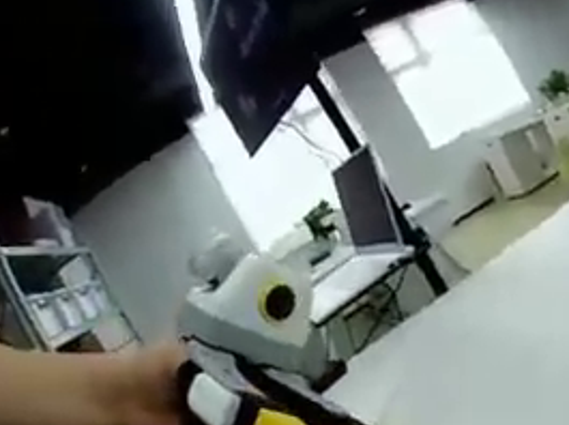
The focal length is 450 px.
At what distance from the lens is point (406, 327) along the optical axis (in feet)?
2.757

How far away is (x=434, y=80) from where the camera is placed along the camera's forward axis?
15.704 feet

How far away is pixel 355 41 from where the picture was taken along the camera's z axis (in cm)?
483.0

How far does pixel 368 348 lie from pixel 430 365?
241mm

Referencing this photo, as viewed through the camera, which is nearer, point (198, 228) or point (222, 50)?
point (222, 50)

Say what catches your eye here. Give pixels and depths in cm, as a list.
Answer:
- bare forearm (26, 393): 28.6 cm

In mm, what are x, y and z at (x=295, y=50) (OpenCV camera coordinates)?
(9, -314, 844)

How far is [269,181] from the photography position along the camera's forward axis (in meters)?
4.442

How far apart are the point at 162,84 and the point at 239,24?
125.19 inches

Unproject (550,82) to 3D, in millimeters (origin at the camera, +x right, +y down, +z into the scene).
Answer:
(2524, -1379, 3798)

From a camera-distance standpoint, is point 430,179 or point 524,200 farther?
point 430,179

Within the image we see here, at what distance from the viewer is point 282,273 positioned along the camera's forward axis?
28.2cm

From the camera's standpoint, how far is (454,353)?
0.613 m

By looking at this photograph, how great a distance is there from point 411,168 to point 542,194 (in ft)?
4.657

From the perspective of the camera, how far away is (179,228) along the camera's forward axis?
4.481m

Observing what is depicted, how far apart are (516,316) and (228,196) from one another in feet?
13.102

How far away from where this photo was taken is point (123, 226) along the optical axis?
14.818ft

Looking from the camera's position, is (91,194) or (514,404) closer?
(514,404)
